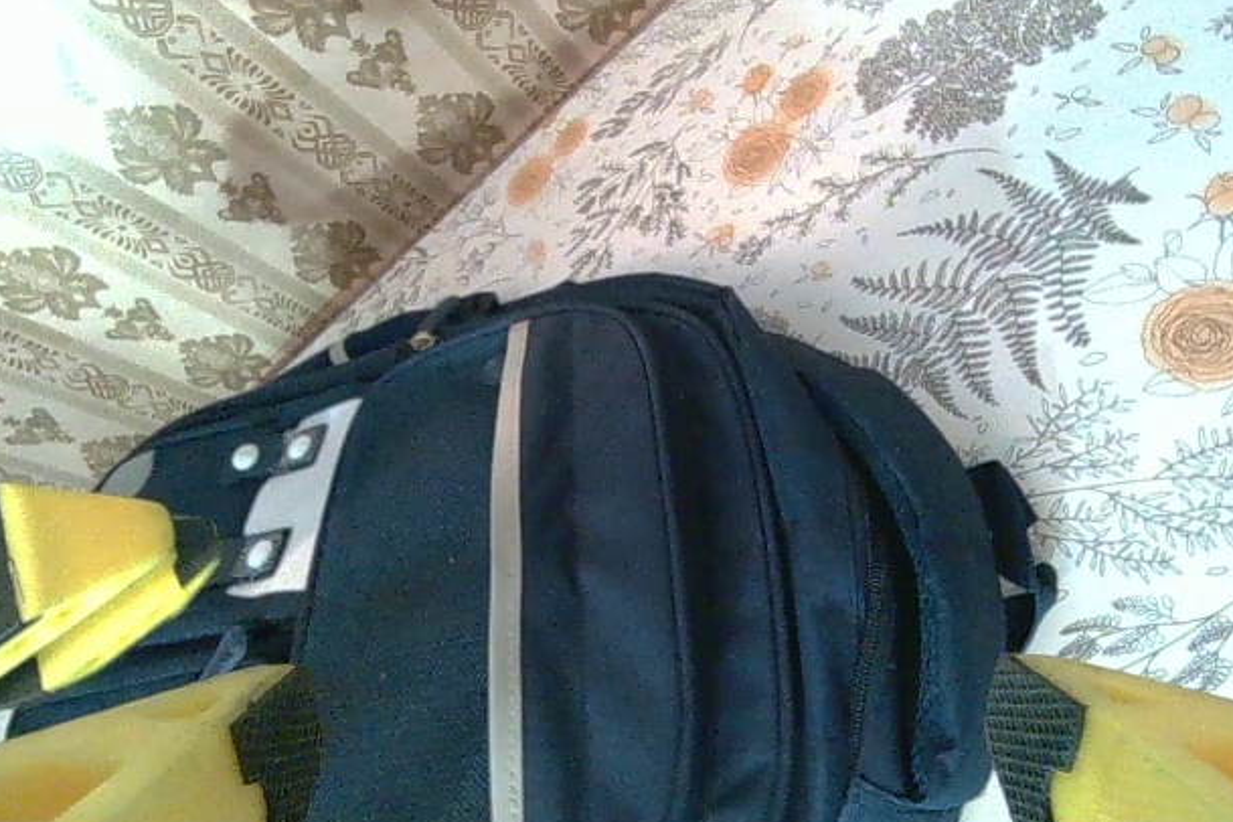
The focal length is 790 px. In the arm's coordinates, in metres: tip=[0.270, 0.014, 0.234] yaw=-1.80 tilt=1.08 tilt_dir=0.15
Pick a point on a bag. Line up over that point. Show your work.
Bag: pixel (626, 576)
Where the gripper would land: (1041, 787)
Error right in the image ≈ -0.096 m
Error up in the image ≈ 0.065 m
Image right, in the arm's axes = (cos(yaw), sin(yaw)) = (cos(-1.80), sin(-1.80)) = (-0.227, -0.974)
Image up, in the arm's axes = (-sin(yaw), cos(yaw)) = (0.974, -0.227)
Move = error right × image right + error up × image up = -0.096 × (-0.227, -0.974) + 0.065 × (0.974, -0.227) = (0.085, 0.079) m
Target = tip + move = (0.270, 0.014) + (0.085, 0.079) = (0.355, 0.093) m
Distance to move = √(0.085² + 0.079²) = 0.116 m
Already lined up (within 0.02 m)? 0.116 ≥ 0.02, so no
